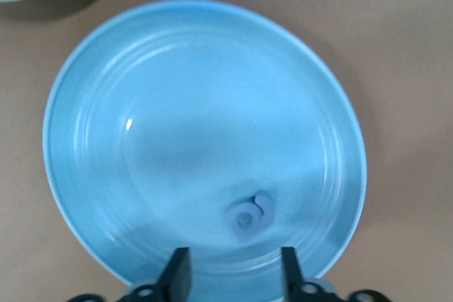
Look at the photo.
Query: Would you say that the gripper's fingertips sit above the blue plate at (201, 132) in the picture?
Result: no
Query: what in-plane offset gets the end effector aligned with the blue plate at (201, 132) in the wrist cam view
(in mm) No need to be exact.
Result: left: 23, up: 66
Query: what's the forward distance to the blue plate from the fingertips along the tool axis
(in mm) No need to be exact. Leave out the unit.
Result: 40
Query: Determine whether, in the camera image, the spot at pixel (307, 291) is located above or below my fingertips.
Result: below
